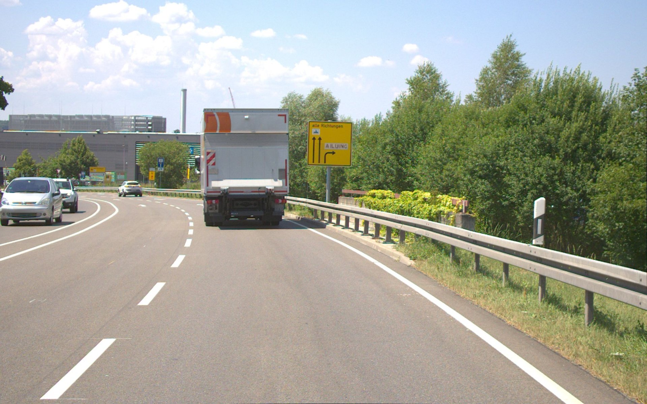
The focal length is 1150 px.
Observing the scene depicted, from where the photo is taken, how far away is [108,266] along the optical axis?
19.2m

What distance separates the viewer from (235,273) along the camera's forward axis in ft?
59.4

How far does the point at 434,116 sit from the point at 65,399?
57538mm

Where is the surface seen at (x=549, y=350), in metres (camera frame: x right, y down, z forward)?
(2.01, 1.34, 10.18)

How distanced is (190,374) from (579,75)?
40.2 metres

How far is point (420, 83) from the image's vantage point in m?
68.4

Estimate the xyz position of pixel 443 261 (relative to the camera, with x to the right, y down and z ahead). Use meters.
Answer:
(2.08, 1.07, 19.62)

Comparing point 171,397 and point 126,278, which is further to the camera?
point 126,278

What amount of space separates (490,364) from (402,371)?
780 mm

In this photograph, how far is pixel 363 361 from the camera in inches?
376

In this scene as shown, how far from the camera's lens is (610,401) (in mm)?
7906

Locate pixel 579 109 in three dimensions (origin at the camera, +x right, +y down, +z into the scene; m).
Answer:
(10.40, -3.52, 46.45)

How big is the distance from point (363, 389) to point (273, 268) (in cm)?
1064

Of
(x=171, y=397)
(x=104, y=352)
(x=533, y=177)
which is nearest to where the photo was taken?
(x=171, y=397)

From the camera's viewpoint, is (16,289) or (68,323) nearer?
(68,323)

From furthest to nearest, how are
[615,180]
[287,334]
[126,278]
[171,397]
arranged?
[615,180] > [126,278] > [287,334] > [171,397]

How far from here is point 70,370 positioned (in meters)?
9.13

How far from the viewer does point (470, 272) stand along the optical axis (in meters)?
17.3

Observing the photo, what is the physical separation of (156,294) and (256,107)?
19491 mm

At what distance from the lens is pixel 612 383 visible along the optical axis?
28.1 feet

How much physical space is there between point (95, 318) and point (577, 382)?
555 cm

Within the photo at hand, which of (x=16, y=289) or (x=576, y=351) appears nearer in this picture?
(x=576, y=351)

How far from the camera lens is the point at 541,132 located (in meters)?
46.8
